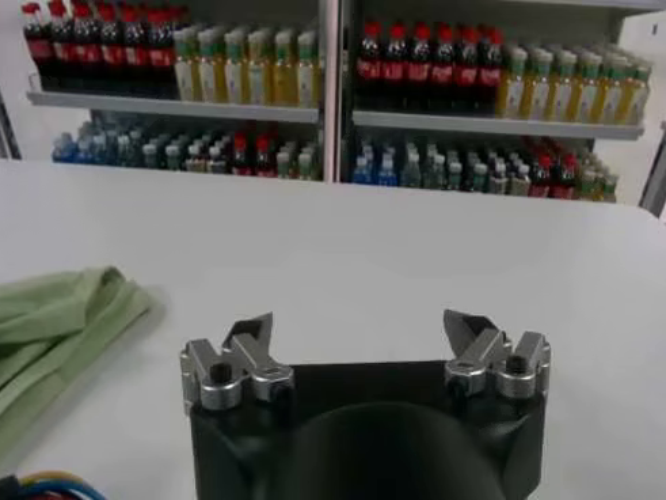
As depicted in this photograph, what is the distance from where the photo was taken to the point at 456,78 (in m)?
1.274

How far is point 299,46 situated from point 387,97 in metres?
0.294

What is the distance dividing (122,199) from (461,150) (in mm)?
1255

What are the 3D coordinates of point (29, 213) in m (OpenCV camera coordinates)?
(-0.324, -0.038, 0.502)

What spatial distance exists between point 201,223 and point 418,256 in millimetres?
235

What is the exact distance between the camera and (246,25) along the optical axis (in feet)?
5.000

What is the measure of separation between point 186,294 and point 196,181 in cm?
26.2

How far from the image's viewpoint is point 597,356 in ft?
1.019

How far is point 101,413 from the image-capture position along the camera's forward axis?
271 millimetres

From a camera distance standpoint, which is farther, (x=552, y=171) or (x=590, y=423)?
(x=552, y=171)

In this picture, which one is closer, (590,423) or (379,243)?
(590,423)

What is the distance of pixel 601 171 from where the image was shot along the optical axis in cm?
132.5

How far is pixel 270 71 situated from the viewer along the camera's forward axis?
1.343 meters

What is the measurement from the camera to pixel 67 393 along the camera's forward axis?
0.934 ft

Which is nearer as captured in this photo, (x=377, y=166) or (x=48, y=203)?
(x=48, y=203)

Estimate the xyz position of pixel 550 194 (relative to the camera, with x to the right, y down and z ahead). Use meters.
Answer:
(0.690, -0.174, 1.355)

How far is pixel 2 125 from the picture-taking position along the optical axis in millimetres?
2158
